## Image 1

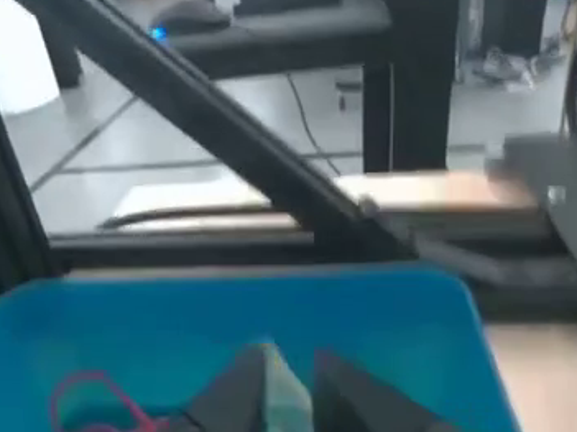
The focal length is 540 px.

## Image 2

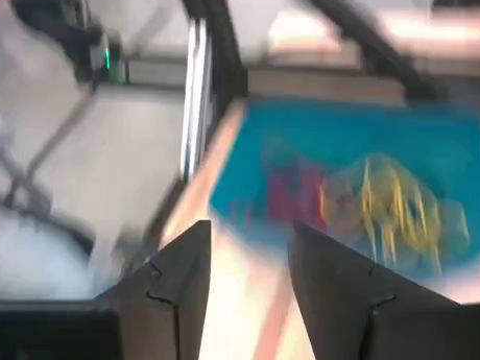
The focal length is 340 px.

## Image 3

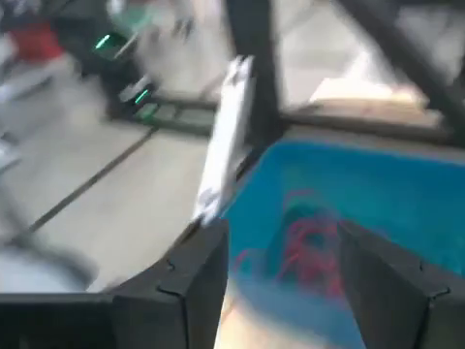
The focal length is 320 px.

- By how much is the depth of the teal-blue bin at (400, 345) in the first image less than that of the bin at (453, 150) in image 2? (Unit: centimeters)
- 4.5 cm
